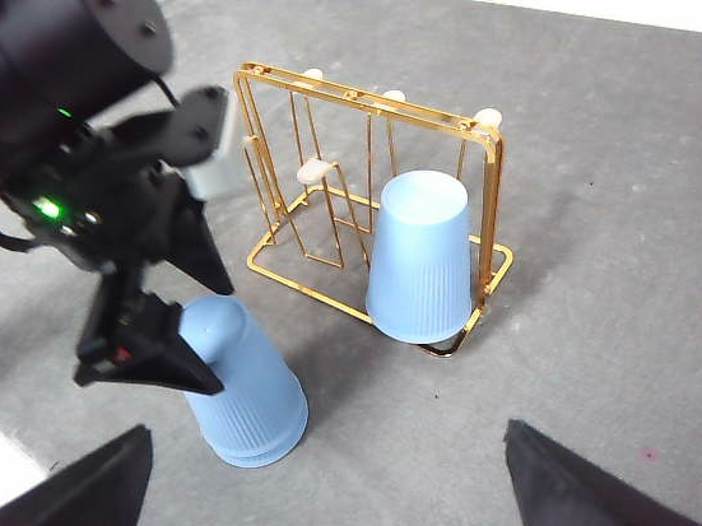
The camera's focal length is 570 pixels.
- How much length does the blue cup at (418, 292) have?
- 5.0 inches.
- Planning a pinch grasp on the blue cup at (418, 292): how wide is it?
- 2.6 inches.
